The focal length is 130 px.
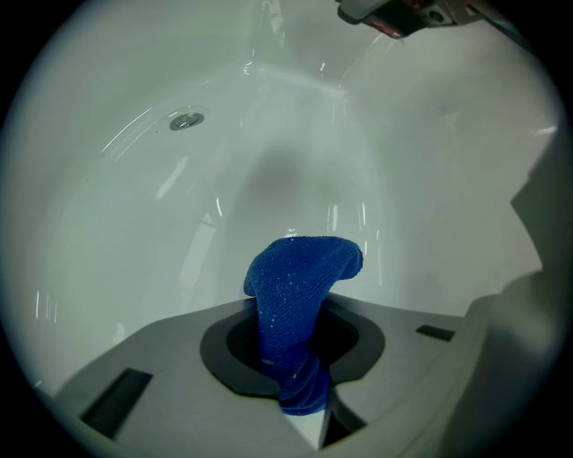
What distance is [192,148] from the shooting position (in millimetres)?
159

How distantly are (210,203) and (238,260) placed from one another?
0.251ft

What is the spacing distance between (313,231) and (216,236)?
0.371ft

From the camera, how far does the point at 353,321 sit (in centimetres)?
6.0

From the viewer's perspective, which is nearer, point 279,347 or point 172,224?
point 279,347

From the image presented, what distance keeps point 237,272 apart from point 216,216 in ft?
0.227

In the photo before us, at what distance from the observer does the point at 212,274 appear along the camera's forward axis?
0.127 metres

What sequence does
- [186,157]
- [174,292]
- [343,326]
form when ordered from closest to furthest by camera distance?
1. [343,326]
2. [174,292]
3. [186,157]

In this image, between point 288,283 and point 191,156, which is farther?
point 191,156

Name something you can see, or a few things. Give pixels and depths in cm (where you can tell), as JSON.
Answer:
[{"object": "drain", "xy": [184, 119], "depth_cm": 16.7}, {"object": "blue cloth", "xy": [301, 294]}]

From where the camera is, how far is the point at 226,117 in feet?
0.661

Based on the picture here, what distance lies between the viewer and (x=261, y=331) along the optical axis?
6.9cm

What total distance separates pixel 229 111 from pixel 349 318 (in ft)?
1.173

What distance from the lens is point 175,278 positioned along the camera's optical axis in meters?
0.109

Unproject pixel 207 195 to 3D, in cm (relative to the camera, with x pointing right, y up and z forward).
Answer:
(-9.7, 4.2, 15.0)

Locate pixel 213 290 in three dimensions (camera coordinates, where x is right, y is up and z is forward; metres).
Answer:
(-0.075, -0.062, 0.122)

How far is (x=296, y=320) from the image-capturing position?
0.069 m

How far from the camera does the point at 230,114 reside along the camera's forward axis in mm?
208
